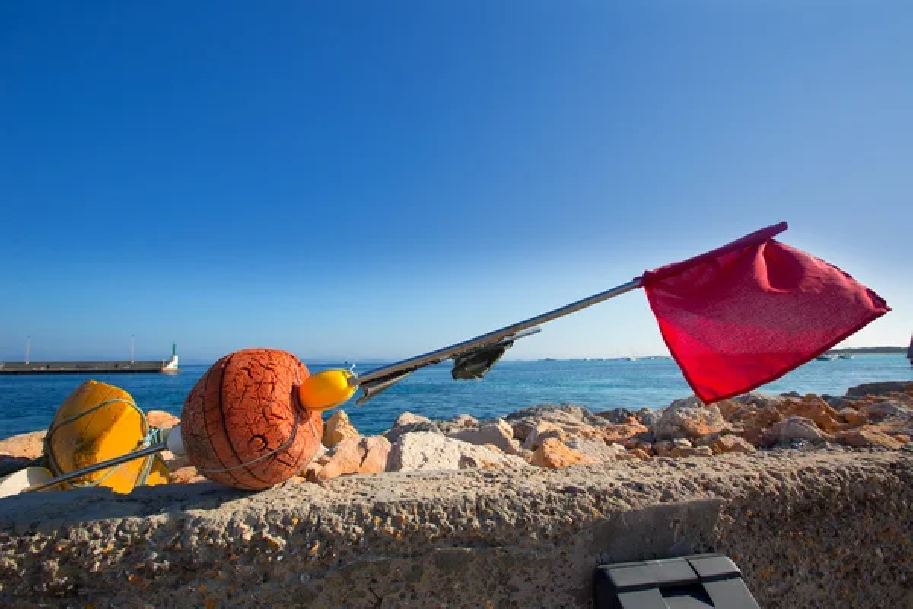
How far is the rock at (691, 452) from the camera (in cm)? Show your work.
Opposite edges: (669, 452), (712, 452)
Real span ~ 36.1 cm
Span in the image = 712 - 669 = 43 px
Focal length ~ 480 px
Distance from the camera = focal length * real span / span in the image = 480 * 36.1 / 43 = 403.0 cm
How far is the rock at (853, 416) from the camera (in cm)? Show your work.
Opposite edges: (839, 413), (868, 421)
Real span ~ 40.3 cm
Span in the image = sqrt((868 - 839)**2 + (421 - 413)**2) = 30 px
Distance from the camera = focal length * real span / span in the image = 480 * 40.3 / 30 = 644.8 cm
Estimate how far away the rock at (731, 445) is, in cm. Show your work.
Opposite edges: (711, 448), (754, 447)
Real span ~ 36.8 cm
Span in the image = sqrt((754 - 711)**2 + (448 - 447)**2) = 43 px
Distance from the camera = focal length * real span / span in the image = 480 * 36.8 / 43 = 410.8 cm
